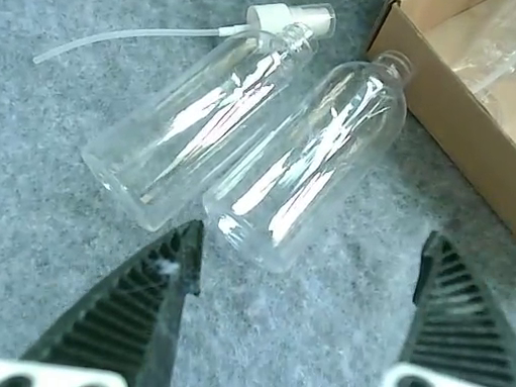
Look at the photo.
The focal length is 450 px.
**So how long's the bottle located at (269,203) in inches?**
4.5

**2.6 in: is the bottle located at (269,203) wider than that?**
no

